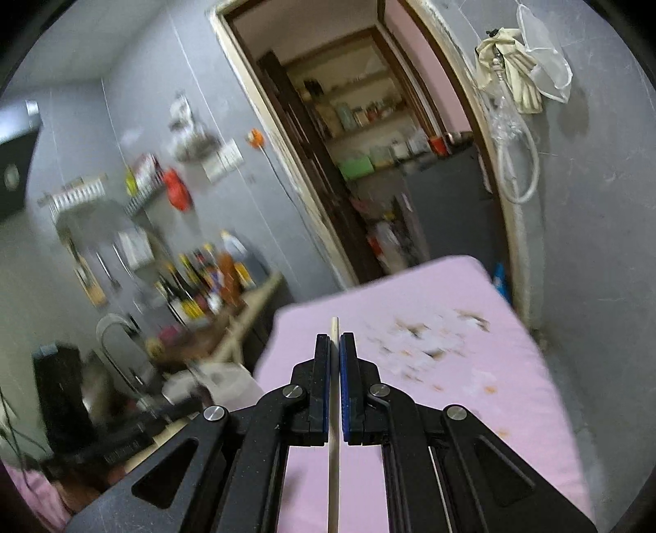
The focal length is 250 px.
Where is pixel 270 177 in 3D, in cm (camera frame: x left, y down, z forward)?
(21.1, -35.4, 83.8)

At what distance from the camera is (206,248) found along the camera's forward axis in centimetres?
98.0

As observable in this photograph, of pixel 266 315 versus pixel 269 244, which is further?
pixel 266 315

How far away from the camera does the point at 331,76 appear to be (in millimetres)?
1647

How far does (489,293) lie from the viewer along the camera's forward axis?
14.89 inches

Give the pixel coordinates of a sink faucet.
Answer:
(102, 329)

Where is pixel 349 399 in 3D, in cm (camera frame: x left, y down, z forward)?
(-0.7, 4.0, 7.6)

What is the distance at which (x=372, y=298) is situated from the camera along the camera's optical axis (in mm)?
542

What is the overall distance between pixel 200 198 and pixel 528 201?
4.181 ft

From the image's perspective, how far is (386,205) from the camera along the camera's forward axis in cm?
193.6

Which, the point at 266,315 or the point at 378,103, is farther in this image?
the point at 378,103

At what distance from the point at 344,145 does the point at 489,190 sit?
1322mm

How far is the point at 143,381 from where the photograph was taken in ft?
2.087

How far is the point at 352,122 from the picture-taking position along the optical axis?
5.845 ft

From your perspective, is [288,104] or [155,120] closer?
[155,120]

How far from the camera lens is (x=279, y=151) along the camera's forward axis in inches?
31.20

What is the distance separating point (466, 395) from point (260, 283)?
82.9 centimetres

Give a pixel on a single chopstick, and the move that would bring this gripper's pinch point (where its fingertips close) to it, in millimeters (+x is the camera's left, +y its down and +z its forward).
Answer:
(334,451), offset (-1, 41, -37)

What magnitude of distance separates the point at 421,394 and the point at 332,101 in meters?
2.202
